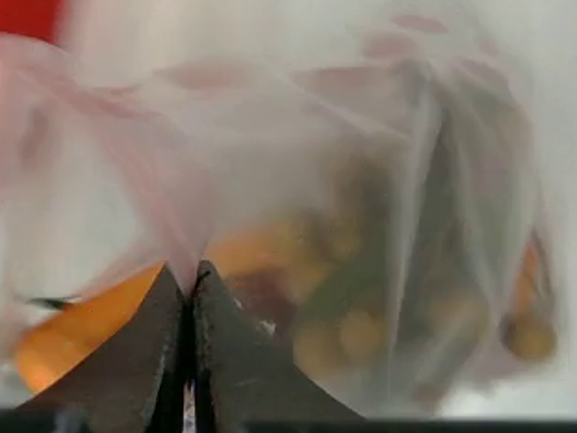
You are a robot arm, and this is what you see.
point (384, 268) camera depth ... 0.395 metres
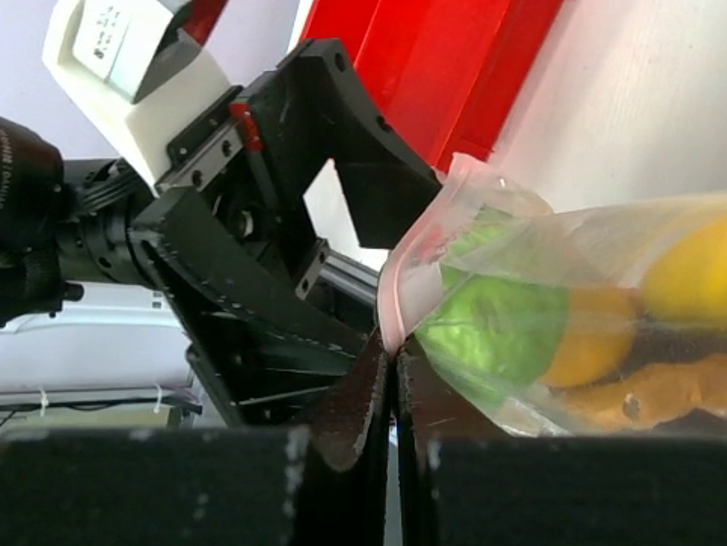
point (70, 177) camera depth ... 0.239 metres
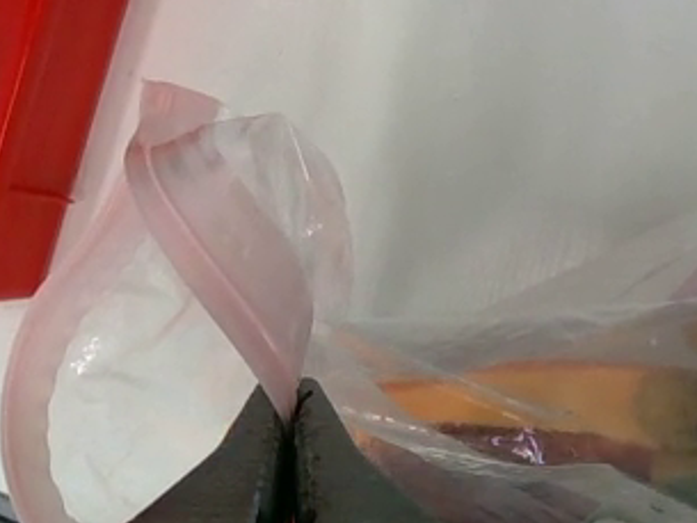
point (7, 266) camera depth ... 0.443 metres
